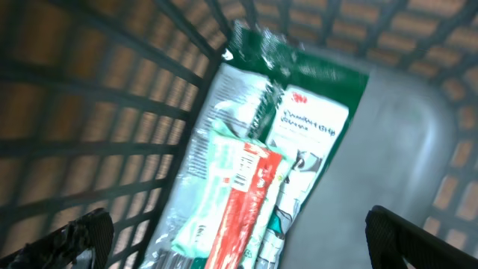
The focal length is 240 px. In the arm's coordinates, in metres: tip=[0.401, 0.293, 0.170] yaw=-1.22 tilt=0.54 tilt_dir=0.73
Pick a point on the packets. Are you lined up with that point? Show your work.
Packets: at (254, 187)
Going straight down, the gripper lands at: (266, 181)
Error right in the picture ≈ -0.011 m
Error up in the picture ≈ -0.006 m
Picture right, in the arm's axes = (cos(yaw), sin(yaw)) = (cos(-1.22), sin(-1.22)) = (0.344, -0.939)
Picture up, in the arm's axes = (-sin(yaw), cos(yaw)) = (0.939, 0.344)
Move = error right × picture right + error up × picture up = -0.011 × (0.344, -0.939) + (-0.006) × (0.939, 0.344) = (-0.009, 0.008) m
Target = tip + move = (0.401, 0.293) + (-0.009, 0.008) = (0.392, 0.301) m
Length of the move = √((-0.009)² + 0.008²) = 0.012 m
Lined up (within 0.02 m)? 0.012 < 0.02, so yes
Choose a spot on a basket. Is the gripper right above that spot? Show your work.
Basket: at (113, 98)
Going straight down, the gripper lands at: (266, 181)
Error right in the picture ≈ -0.089 m
Error up in the picture ≈ 0.059 m
Picture right, in the arm's axes = (cos(yaw), sin(yaw)) = (cos(-1.22), sin(-1.22)) = (0.344, -0.939)
Picture up, in the arm's axes = (-sin(yaw), cos(yaw)) = (0.939, 0.344)
Move = error right × picture right + error up × picture up = -0.089 × (0.344, -0.939) + 0.059 × (0.939, 0.344) = (0.025, 0.104) m
Target = tip + move = (0.401, 0.293) + (0.025, 0.104) = (0.426, 0.397) m
Length of the move = √(0.025² + 0.104²) = 0.107 m
Lined up (within 0.02 m)? 0.107 ≥ 0.02, so no
